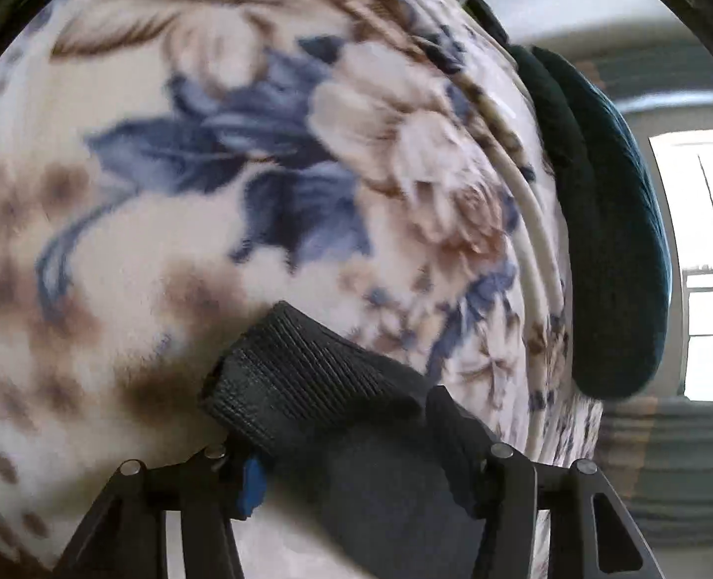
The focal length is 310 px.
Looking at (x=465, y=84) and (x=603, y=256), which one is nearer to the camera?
(x=465, y=84)

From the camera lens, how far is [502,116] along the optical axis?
25.4cm

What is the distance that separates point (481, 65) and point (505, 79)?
0.125 metres

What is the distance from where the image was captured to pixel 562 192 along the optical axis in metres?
0.466

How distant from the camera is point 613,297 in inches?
16.38

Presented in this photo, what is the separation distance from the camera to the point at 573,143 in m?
0.446

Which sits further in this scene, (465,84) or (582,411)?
(582,411)

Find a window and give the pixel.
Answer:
(711, 273)

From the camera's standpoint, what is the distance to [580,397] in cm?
51.9

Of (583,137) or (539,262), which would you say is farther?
(583,137)

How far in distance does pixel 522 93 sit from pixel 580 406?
689mm

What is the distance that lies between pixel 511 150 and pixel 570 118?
0.413 meters

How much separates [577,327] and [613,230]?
207 millimetres

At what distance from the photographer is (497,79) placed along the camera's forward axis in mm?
299

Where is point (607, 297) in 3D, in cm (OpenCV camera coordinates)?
(47.0, 0.5, 42.4)

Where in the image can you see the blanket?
(205, 149)

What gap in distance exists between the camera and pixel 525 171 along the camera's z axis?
0.923ft

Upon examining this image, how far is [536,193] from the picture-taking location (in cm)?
29.7

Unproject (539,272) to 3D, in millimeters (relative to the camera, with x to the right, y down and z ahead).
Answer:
(195, -22, 281)
